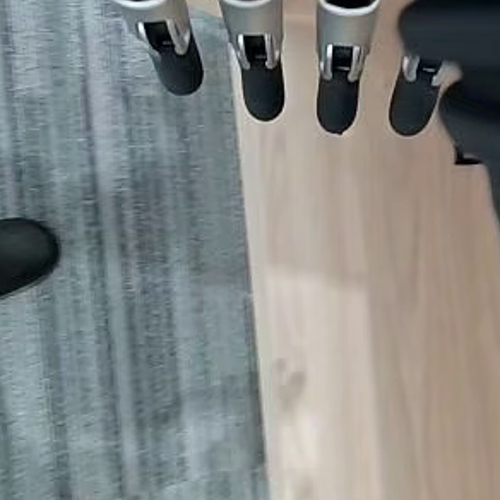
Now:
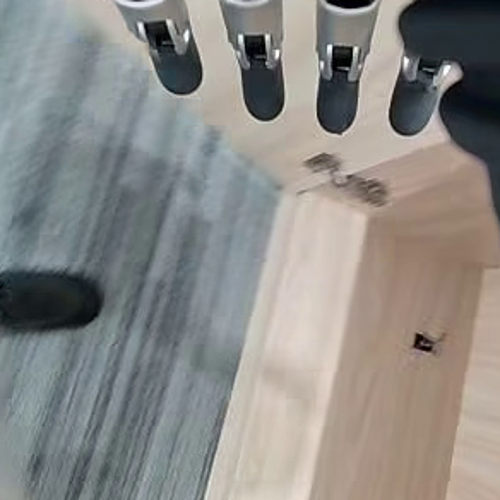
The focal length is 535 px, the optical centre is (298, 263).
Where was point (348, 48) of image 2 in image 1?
on the gripper
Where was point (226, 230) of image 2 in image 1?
[174, 107]
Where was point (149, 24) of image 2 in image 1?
on the gripper
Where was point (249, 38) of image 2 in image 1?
on the gripper
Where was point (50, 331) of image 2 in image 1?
[10, 289]
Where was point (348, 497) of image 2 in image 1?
[421, 367]
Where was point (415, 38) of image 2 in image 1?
on the gripper
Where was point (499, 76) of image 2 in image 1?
on the gripper
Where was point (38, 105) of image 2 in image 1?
out of view
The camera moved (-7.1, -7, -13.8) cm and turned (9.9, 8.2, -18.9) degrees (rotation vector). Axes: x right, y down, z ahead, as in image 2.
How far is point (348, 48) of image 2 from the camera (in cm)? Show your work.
Same point in image 1: it moves with the camera, so can't triangulate
Depth ~ 15.9 cm
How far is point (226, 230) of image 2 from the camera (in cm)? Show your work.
Same point in image 1: (174, 107)
Lens distortion: small
Without the rotation = (174, 107) rotated by (-9.9, -8.2, 18.9) degrees = (141, 154)
Parallax in x = 141 - 226 = -85 px
Pixels from centre = 141 - 298 = -157 px
Depth = (focal length * move right - pixels from centre * move ahead) / parallax = (535 * (-7.1) - (-157) * (-13.8)) / (-85) = (-3798.5 - 2166.6) / (-85) = -5965.1 / (-85) = 70.2 cm
